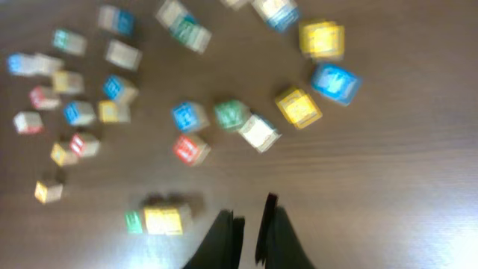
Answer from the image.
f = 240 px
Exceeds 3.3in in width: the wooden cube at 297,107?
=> no
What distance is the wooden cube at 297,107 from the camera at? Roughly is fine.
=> 28cm
